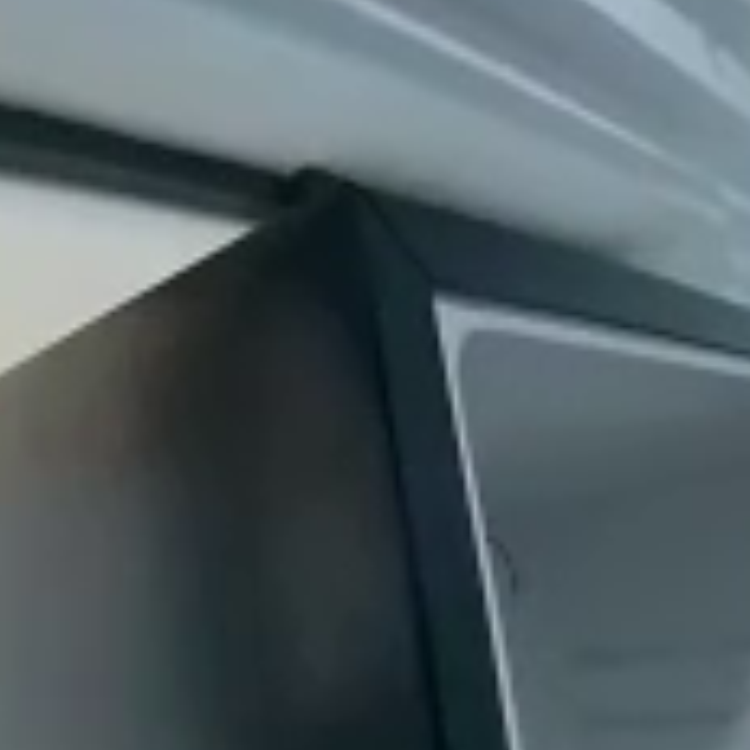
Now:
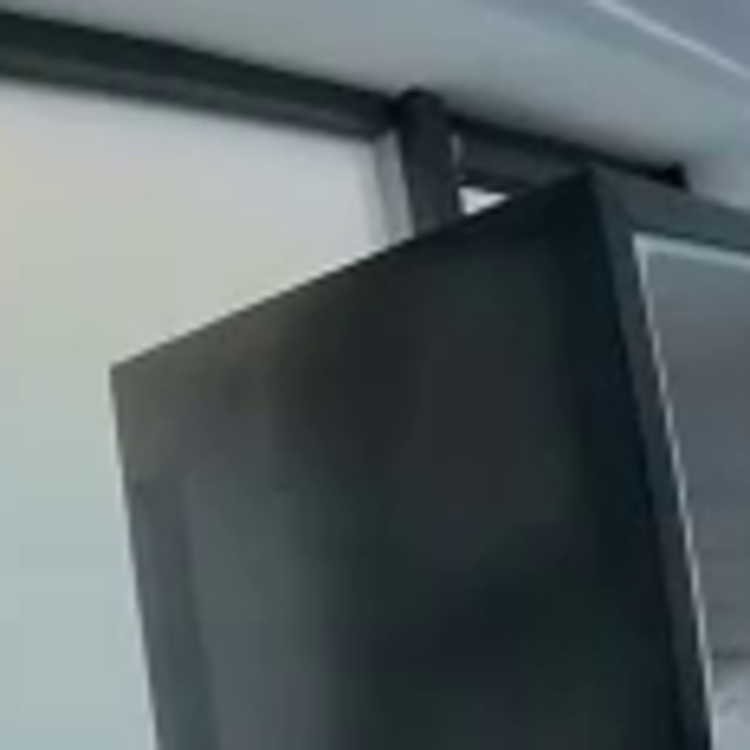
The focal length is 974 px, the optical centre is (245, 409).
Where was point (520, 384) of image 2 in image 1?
[242, 537]
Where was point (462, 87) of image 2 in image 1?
[353, 163]
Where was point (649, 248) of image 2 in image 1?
[464, 308]
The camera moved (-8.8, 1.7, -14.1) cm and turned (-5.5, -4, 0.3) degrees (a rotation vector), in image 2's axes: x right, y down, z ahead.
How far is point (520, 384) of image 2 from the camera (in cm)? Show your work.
Same point in image 1: (242, 537)
Lens distortion: small
With the camera's turn undone = (242, 537) rotated by (5.5, 4, -0.3) degrees = (310, 443)
Shift in x = 310 − 520 = -210 px
Pixels from centre = 310 − 245 = 65 px
Depth = (focal length × move right − pixels from centre × move ahead) ÷ shift = (974 × (-8.8) − 65 × (-14.1)) ÷ (-210) = (-8571.2 − (-916.5)) ÷ (-210) = -7654.7 ÷ (-210) = 36.5 cm
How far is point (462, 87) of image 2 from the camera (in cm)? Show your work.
Same point in image 1: (353, 163)
Lens distortion: too large to triangulate
Depth by eye ≈ 160.1 cm
